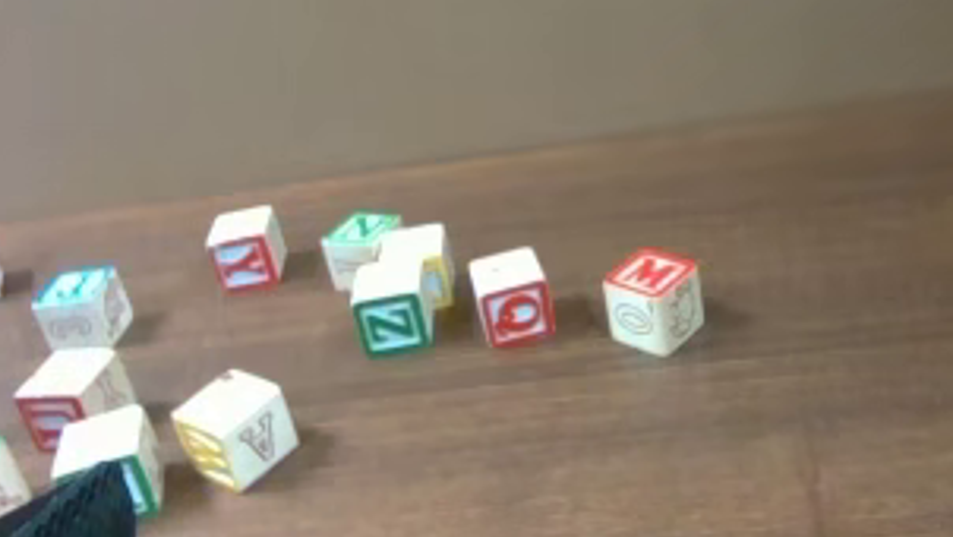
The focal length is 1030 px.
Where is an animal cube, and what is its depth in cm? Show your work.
Pixel: (235, 421)
Endpoints: (193, 464), (279, 395)
Size in pixels = sqrt((279 - 193)**2 + (464 - 395)**2) = 110 px
Real size ~ 4.1 cm
Distance from the camera = focal length * real size / size in pixels = 1030 * 4.1 / 110 = 38.4 cm
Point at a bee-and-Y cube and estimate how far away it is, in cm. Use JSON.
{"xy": [80, 383], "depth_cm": 41.5}
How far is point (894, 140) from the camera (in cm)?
58.3
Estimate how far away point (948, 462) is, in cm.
35.3
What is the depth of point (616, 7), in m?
0.61
